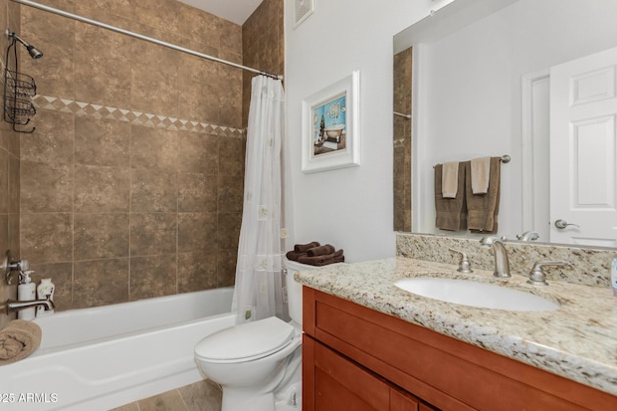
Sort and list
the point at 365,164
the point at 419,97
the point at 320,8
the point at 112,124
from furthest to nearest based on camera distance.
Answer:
1. the point at 112,124
2. the point at 320,8
3. the point at 365,164
4. the point at 419,97

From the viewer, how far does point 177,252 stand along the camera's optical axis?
2443mm

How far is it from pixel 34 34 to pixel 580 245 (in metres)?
3.07

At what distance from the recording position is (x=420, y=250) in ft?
4.07

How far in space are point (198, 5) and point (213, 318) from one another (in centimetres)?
252

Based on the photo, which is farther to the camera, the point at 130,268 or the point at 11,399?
the point at 130,268

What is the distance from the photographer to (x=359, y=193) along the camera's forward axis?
5.17 feet

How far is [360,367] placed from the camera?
2.56 feet

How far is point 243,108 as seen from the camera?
9.16 ft

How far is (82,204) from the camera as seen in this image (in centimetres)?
208

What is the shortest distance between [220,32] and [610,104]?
2.80 meters

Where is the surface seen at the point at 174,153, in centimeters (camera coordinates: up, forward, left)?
(43, 244, 112)

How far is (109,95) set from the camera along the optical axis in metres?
2.17

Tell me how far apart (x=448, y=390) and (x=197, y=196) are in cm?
236

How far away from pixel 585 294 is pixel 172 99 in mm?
2708

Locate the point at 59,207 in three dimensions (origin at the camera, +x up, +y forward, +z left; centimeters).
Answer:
(-1, 200, 171)

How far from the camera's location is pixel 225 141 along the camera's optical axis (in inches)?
107

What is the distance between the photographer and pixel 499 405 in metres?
0.52

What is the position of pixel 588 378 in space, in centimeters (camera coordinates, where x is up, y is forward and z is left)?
(-24, 41, -38)

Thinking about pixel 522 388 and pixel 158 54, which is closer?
pixel 522 388

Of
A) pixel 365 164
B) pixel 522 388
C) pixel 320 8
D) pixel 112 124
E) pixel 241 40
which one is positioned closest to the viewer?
pixel 522 388

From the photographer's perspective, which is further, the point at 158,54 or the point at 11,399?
the point at 158,54

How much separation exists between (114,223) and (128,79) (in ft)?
3.64
